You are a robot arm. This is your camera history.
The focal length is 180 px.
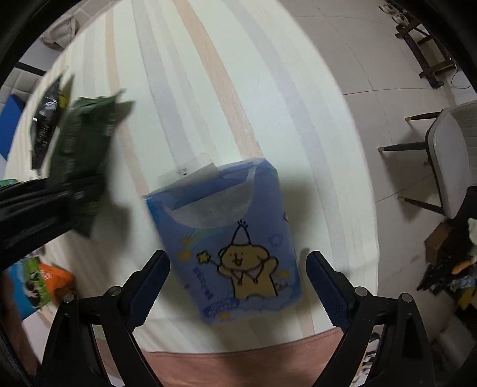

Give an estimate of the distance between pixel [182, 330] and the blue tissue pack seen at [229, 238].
5in

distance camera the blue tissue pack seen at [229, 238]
3in

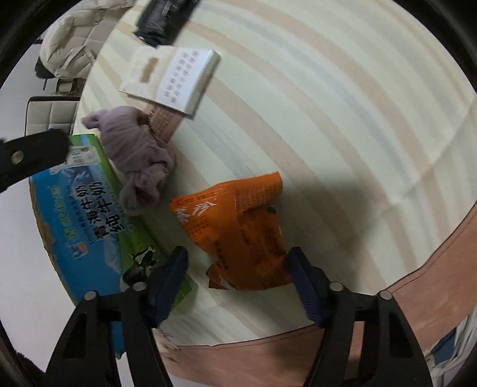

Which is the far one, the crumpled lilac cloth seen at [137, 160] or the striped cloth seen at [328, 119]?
The crumpled lilac cloth

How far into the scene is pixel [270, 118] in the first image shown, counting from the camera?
4in

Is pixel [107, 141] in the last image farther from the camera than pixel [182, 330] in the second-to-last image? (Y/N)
N

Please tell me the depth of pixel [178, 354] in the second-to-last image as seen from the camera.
6in

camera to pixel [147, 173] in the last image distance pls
5in

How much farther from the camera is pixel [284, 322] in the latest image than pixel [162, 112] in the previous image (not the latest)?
2in

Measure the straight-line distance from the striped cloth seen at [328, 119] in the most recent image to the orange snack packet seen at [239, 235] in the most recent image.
4in

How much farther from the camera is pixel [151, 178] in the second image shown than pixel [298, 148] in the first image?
1in

